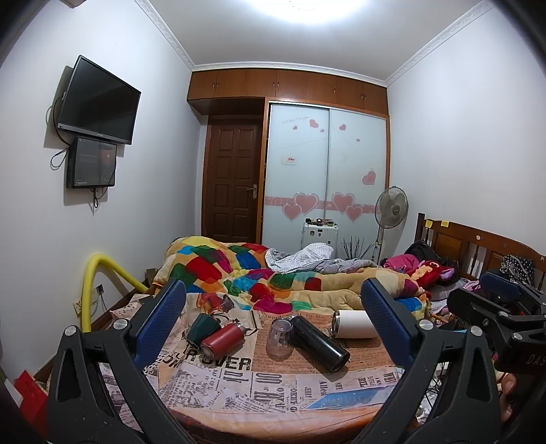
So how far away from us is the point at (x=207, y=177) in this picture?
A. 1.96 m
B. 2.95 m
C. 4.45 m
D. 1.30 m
B
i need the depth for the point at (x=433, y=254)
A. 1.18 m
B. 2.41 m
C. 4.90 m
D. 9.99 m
A
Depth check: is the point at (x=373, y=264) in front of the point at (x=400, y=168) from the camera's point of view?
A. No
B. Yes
B
